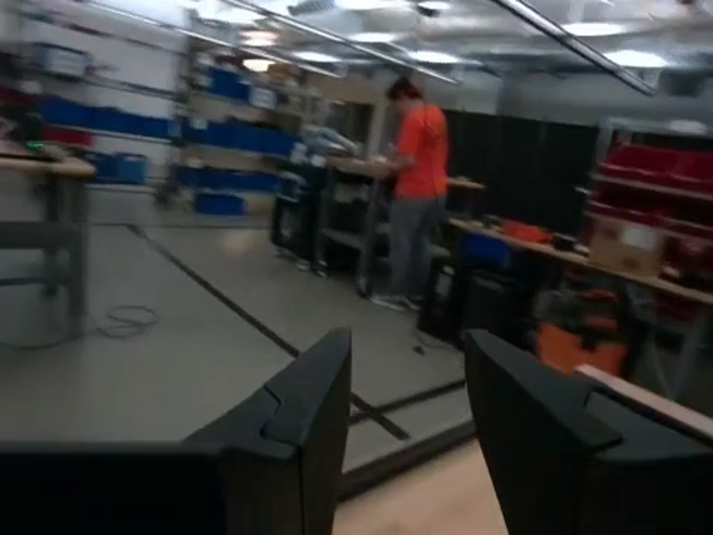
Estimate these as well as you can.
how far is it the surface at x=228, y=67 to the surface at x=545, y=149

Approx. 11.2 feet

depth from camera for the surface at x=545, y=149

Approx. 14.6 feet

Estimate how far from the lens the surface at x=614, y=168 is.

Approx. 13.1 feet

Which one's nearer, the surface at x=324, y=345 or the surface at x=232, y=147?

The surface at x=324, y=345

